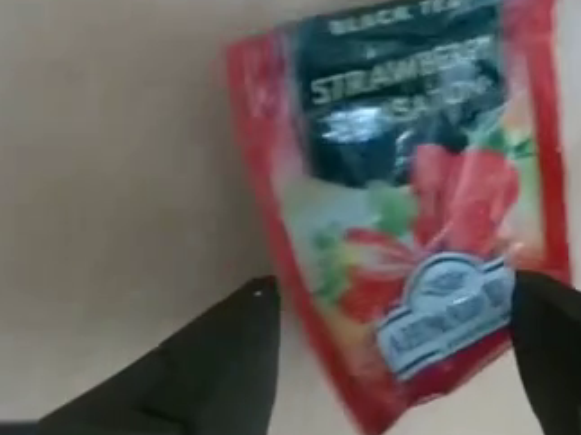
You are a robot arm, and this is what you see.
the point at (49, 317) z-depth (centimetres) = 9.6
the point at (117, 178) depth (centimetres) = 9.1
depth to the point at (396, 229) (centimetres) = 9.0
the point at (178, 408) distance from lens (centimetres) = 6.2
